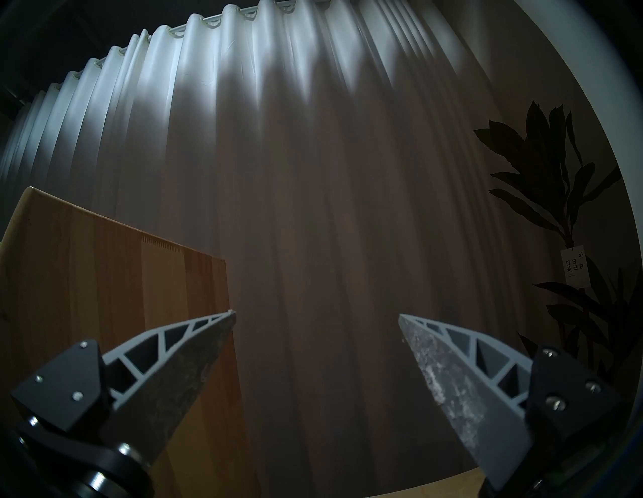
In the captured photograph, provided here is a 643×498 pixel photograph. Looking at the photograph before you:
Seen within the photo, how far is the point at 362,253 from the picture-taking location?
33.77 inches

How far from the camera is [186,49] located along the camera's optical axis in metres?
1.10

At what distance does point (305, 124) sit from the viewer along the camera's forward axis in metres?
1.01

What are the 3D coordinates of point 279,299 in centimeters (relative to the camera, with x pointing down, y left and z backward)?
(18.3, 13.5, -85.1)

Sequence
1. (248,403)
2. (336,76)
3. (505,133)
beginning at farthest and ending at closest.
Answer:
(336,76) > (248,403) > (505,133)

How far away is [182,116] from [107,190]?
0.47 metres

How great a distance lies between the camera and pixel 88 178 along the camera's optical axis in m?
0.94

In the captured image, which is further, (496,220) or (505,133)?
(496,220)

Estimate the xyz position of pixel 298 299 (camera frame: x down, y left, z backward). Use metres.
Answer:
(0.181, 0.067, -0.838)

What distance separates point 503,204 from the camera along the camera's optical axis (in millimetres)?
901

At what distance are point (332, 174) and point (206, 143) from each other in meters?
0.57

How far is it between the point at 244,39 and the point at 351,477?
6.593ft

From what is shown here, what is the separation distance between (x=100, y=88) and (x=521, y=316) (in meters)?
2.30

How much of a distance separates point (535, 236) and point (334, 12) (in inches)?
59.53

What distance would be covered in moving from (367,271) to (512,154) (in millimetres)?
584

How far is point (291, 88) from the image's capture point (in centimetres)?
103.9

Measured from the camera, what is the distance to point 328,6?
1194 mm

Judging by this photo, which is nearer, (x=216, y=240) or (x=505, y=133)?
(x=505, y=133)

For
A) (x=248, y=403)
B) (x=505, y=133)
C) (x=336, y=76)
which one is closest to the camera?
(x=505, y=133)

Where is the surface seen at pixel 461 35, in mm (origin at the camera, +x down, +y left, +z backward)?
(-1216, -828, -1132)

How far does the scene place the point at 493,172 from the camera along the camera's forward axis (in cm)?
92.1

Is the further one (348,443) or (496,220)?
(496,220)

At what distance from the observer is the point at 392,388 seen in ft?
2.51
